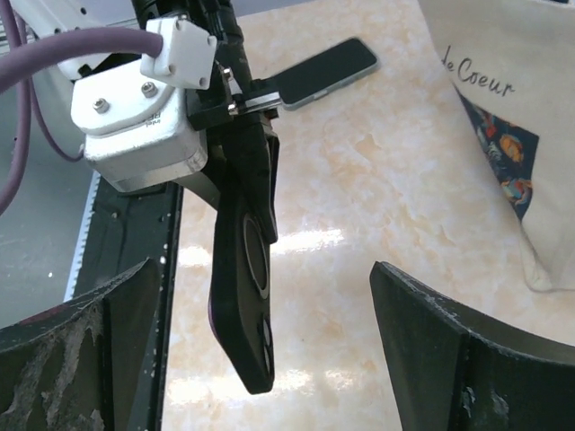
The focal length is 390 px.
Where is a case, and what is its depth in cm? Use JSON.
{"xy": [244, 269], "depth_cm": 20.8}
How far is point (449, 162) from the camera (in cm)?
45.5
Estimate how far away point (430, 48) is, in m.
0.547
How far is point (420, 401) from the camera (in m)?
0.101
